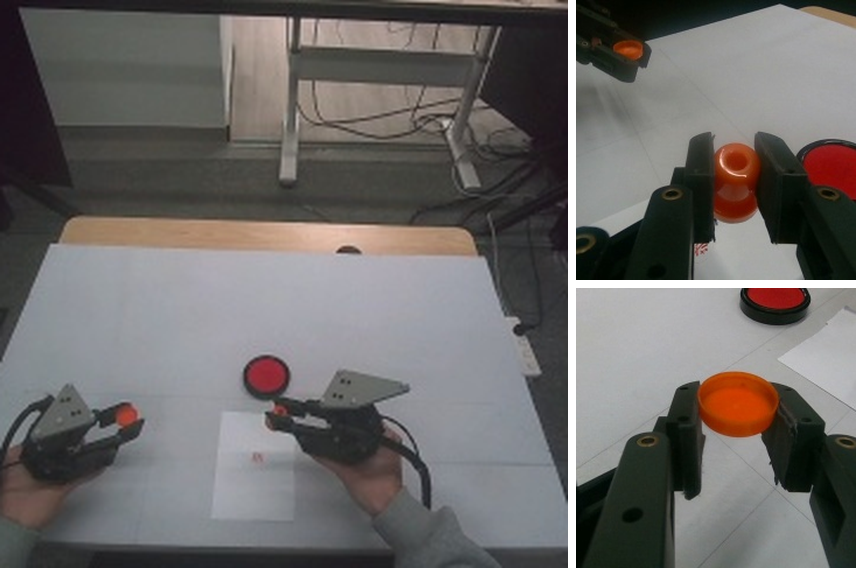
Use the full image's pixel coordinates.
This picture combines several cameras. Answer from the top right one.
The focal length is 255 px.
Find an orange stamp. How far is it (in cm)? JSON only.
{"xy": [735, 180], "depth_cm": 9.0}
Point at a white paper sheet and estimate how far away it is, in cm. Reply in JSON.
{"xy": [739, 257], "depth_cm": 16.6}
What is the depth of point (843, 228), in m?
0.054
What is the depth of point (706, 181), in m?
0.073
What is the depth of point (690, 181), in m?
0.073
